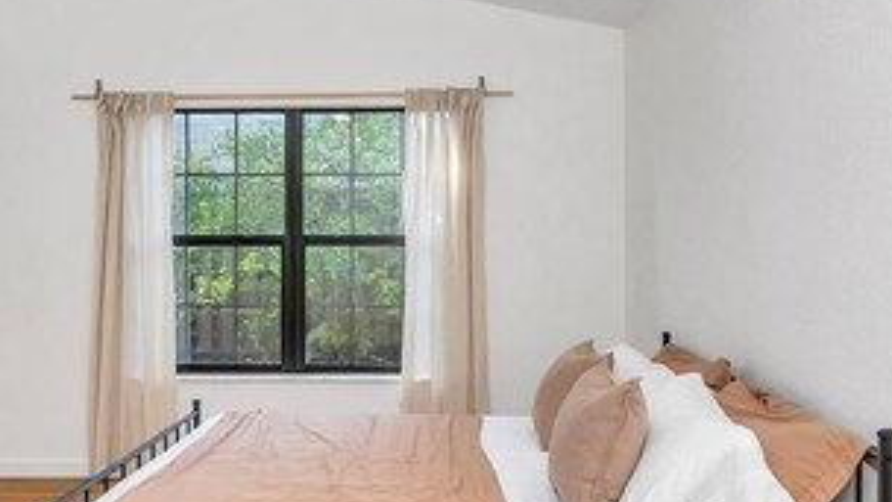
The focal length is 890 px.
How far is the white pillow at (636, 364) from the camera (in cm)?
313.8
